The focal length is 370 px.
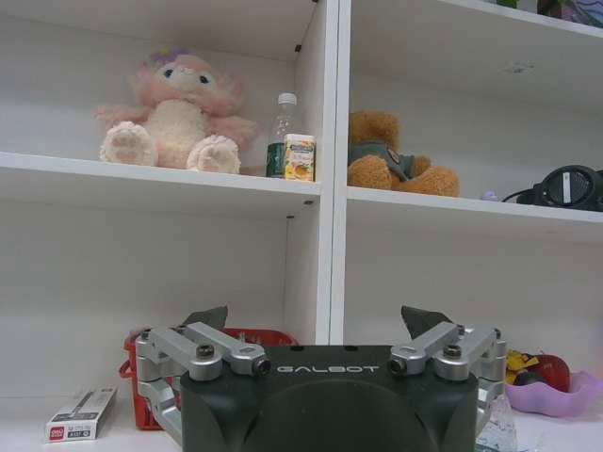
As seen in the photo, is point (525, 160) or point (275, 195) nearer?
point (275, 195)

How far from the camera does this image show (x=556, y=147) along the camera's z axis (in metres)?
0.92

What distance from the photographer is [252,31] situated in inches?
27.27

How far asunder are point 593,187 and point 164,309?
78.7 cm

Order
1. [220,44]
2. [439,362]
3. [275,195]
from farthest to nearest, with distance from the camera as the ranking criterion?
[220,44]
[275,195]
[439,362]

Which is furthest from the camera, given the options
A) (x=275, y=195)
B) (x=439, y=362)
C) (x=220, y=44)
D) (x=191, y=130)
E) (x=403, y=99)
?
(x=403, y=99)

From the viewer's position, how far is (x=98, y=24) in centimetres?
68.4

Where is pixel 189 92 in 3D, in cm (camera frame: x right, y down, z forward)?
(-17.6, -22.4, 60.5)

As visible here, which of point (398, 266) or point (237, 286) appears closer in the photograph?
point (237, 286)

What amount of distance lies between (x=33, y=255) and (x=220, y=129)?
1.286 ft

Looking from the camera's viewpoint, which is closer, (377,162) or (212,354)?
(212,354)

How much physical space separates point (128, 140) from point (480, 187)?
0.74 m

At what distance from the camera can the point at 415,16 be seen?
62.8 centimetres

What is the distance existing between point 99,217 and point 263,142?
13.23 inches

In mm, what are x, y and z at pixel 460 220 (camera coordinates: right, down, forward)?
(287, -14, 645)

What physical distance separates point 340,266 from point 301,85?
389 mm

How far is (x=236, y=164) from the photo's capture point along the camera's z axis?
0.52 metres

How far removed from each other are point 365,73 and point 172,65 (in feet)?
1.36

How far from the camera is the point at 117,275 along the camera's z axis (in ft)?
2.17

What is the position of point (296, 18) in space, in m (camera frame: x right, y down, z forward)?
(-0.001, -0.375, 0.652)

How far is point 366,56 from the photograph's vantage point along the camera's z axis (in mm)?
747

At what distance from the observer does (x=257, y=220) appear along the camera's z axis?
2.389 ft

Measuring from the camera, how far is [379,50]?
727 millimetres
